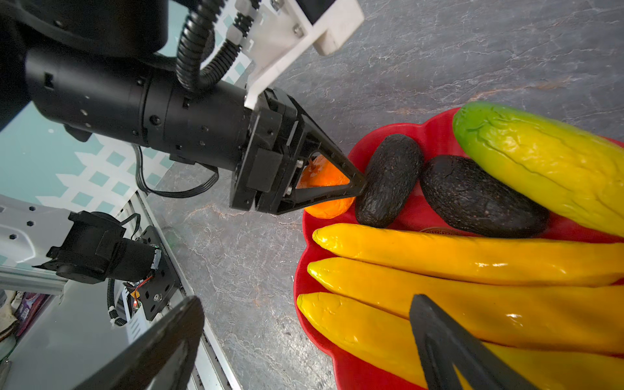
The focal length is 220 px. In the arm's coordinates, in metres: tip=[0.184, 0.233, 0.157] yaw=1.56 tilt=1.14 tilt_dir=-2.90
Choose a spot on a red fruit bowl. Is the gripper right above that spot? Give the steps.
Red fruit bowl: pixel (358, 375)
Where the gripper would land: (365, 326)
Gap right in the picture: about -0.014 m
Gap up in the picture: about -0.027 m
Picture right, in the arm's axes = (cos(yaw), sin(yaw)) = (cos(1.56), sin(1.56)) = (0.011, 1.000)
Picture up, in the arm's axes = (-sin(yaw), cos(yaw)) = (-1.000, 0.011)
Move = gap right * picture right + gap up * picture up = -0.014 * (0.011, 1.000) + (-0.027) * (-1.000, 0.011) = (0.027, -0.014) m
New position = tip + move = (0.184, 0.233) + (0.027, -0.014) = (0.211, 0.219) m
Distance to move = sqrt(0.027^2 + (-0.014)^2) = 0.030 m
Lined up (within 0.02 m)? 0.030 >= 0.02, so no
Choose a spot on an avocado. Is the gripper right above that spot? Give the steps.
Avocado: pixel (397, 160)
Where the gripper would land: (365, 326)
Gap right in the picture: about 0.054 m
Gap up in the picture: about 0.123 m
Picture right, in the arm's axes = (cos(yaw), sin(yaw)) = (cos(1.56), sin(1.56)) = (0.011, 1.000)
Picture up, in the arm's axes = (-sin(yaw), cos(yaw)) = (-1.000, 0.011)
Move = gap right * picture right + gap up * picture up = 0.054 * (0.011, 1.000) + 0.123 * (-1.000, 0.011) = (-0.122, 0.055) m
New position = tip + move = (0.184, 0.233) + (-0.122, 0.055) = (0.062, 0.288) m
Distance to move = sqrt((-0.122)^2 + 0.055^2) = 0.134 m
Lined up (within 0.02 m)? 0.134 >= 0.02, so no
